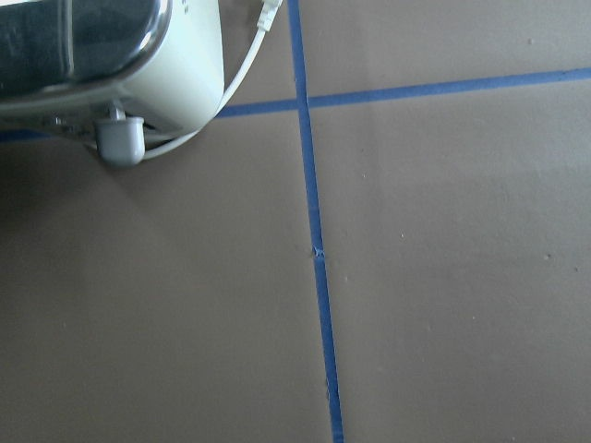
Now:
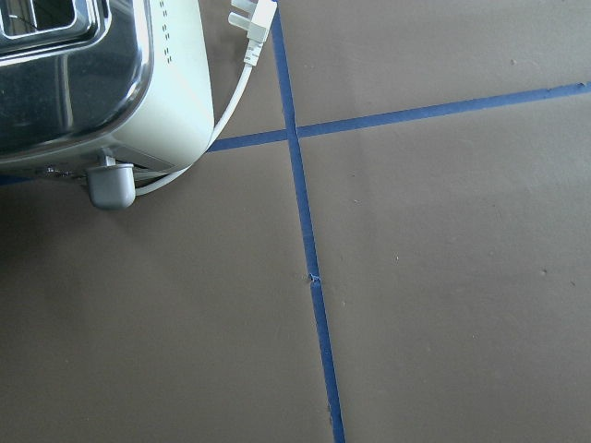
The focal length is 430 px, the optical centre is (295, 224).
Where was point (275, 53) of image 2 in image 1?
[290, 18]
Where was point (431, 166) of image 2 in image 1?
[442, 144]
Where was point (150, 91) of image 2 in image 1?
[166, 42]
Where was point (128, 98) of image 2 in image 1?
[143, 47]
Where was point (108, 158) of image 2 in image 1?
[118, 111]
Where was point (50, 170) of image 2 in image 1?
[57, 121]
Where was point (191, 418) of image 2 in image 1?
[188, 386]
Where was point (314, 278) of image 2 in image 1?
[318, 252]
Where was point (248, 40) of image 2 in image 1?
[263, 3]
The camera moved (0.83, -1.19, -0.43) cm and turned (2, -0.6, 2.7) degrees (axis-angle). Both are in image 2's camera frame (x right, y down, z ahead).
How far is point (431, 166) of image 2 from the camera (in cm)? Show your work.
In image 1: (442, 144)
Lens distortion: small
With the camera's turn undone = (442, 144) rotated by (-2, 0.6, -2.7) degrees = (443, 152)
Parallax in y = 152 - 166 = -14 px
Pixels from centre = 152 - 224 = -72 px
Depth = (focal length * move down - pixels from centre * move ahead) / parallax = (430 * (-1.19) - (-72) * (-0.43)) / (-14) = (-511.7 - 30.96) / (-14) = -542.66 / (-14) = 38.8 cm
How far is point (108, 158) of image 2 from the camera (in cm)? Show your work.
In image 1: (118, 111)
Lens distortion: small
With the camera's turn undone = (118, 111) rotated by (-2, 0.6, -2.7) degrees = (120, 136)
Parallax in y = 136 - 158 = -22 px
Pixels from centre = 136 - 224 = -88 px
Depth = (focal length * move down - pixels from centre * move ahead) / parallax = (430 * (-1.19) - (-88) * (-0.43)) / (-22) = (-511.7 - 37.84) / (-22) = -549.54 / (-22) = 25.0 cm
